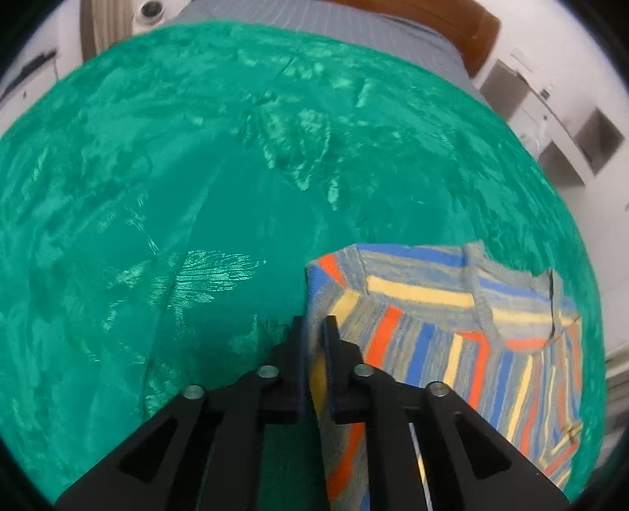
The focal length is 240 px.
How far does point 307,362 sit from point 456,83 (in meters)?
0.991

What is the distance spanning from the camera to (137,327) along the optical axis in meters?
0.092

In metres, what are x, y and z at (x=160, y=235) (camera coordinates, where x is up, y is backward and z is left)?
(0.015, -0.115, 0.084)

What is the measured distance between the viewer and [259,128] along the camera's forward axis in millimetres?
173

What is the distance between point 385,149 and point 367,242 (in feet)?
0.371

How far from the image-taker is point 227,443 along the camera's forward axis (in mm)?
46

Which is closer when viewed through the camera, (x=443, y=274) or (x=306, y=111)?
(x=443, y=274)

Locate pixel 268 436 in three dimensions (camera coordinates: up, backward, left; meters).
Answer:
(-0.077, -0.086, 0.019)

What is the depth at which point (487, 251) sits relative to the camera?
0.569ft

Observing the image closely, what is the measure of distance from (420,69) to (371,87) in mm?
471

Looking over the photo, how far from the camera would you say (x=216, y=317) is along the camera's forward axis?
0.346 feet

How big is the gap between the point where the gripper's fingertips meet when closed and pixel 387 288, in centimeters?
4.8

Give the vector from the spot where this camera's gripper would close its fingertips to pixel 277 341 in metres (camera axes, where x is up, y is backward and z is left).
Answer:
(-0.002, 0.023, 0.016)

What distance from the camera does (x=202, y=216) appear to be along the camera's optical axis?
12.7 cm

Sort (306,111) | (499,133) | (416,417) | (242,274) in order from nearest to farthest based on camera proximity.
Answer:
(416,417) < (242,274) < (306,111) < (499,133)

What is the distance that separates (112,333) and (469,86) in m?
1.230

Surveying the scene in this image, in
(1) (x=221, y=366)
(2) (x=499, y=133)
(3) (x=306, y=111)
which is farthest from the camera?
(2) (x=499, y=133)

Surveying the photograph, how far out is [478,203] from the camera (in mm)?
205

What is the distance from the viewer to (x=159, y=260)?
0.109 meters

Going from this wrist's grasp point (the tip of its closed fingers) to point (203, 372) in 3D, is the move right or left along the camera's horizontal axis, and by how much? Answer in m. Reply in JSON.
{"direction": "left", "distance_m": 0.048}

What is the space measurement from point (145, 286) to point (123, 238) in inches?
1.42

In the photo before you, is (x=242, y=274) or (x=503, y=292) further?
(x=503, y=292)

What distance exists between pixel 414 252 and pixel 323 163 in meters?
0.091

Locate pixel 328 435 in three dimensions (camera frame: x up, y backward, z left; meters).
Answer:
(-0.078, -0.089, -0.007)

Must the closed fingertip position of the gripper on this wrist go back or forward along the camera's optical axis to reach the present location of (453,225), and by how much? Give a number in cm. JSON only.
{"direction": "forward", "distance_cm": 4.5}

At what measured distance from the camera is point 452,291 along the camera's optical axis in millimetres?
144
